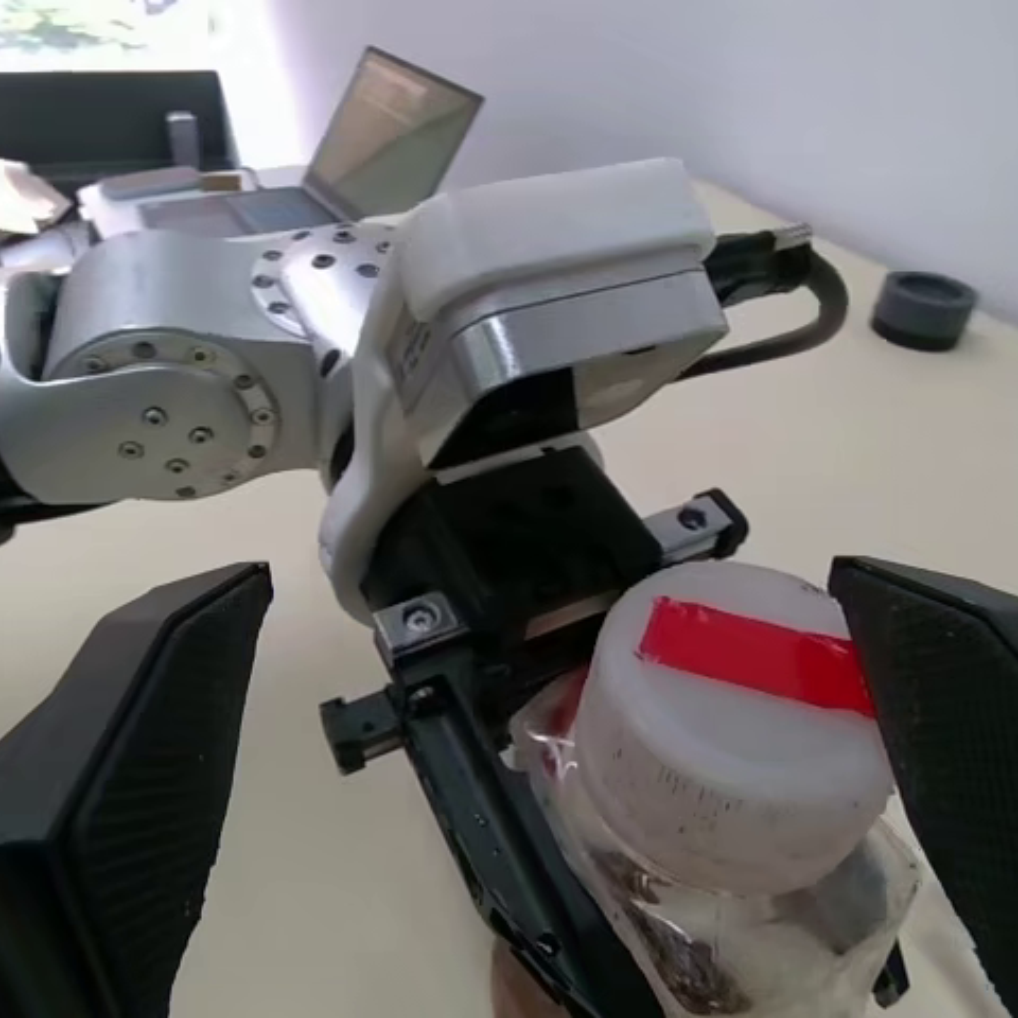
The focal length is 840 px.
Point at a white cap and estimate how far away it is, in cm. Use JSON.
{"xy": [745, 790], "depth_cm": 9.7}
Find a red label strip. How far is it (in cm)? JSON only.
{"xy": [703, 641], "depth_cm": 10.9}
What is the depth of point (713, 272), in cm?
13.3
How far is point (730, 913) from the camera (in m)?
0.112
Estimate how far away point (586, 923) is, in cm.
11.5
